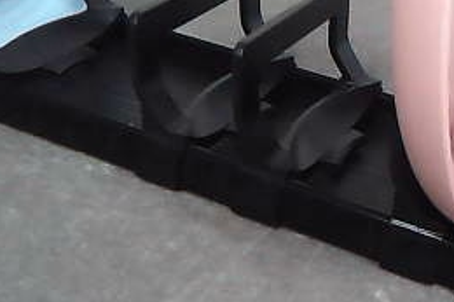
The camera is 20.9 centimetres above the table.
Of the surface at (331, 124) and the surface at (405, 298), the surface at (405, 298) is lower.
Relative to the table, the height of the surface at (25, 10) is 3.0 centimetres.
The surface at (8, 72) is 1.9 centimetres above the table.
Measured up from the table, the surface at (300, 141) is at 2.5 centimetres.
